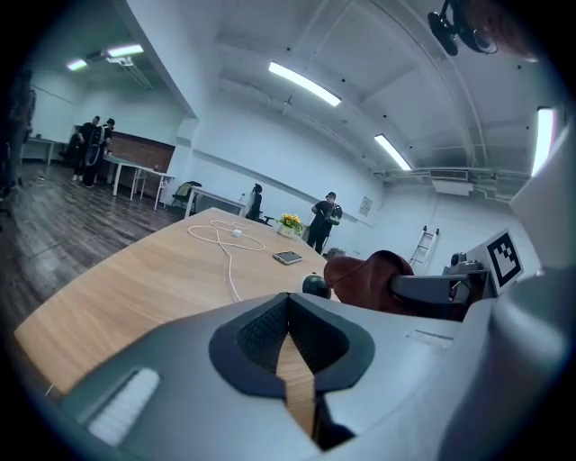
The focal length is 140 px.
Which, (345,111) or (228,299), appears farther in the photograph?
(345,111)

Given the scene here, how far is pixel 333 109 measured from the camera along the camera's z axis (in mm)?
2243

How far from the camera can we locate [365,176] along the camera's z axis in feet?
12.120

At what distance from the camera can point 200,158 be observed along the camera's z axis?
2.571 meters

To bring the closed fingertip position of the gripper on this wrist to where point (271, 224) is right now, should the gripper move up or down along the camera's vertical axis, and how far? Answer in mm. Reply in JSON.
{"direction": "up", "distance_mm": 145}

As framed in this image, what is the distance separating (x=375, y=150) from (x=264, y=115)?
2965mm

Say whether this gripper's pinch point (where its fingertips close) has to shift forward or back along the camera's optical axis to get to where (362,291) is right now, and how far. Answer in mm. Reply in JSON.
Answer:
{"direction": "forward", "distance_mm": 42}

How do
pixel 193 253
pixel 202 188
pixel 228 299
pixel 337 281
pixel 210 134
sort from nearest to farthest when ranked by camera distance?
pixel 337 281 < pixel 228 299 < pixel 193 253 < pixel 202 188 < pixel 210 134

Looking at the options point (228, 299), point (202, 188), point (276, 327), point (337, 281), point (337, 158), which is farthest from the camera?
point (337, 158)

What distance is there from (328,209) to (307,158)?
143.2cm

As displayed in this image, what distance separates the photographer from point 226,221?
2.602 ft

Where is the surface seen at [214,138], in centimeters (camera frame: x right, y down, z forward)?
(-159.9, -199.6, 247.4)

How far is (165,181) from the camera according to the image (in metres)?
2.228

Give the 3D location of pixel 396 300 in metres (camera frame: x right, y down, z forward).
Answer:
(0.137, 0.090, 0.132)

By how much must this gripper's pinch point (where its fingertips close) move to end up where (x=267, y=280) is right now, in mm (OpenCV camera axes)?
(-63, 94, 260)

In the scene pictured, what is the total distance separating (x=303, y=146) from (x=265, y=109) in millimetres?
1270

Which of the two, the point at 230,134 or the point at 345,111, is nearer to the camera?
the point at 345,111

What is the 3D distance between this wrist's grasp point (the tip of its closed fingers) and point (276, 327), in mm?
35

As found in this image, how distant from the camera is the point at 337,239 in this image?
13.046ft

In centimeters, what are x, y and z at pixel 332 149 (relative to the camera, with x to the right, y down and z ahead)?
(119.7, -207.8, 320.8)

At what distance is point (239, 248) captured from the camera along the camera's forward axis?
50.4cm

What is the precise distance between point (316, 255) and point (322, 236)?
7.003 ft

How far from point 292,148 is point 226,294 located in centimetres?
340.7

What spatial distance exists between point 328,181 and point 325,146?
926mm

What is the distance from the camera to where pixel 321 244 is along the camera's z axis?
2998 millimetres

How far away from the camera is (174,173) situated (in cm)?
235.2
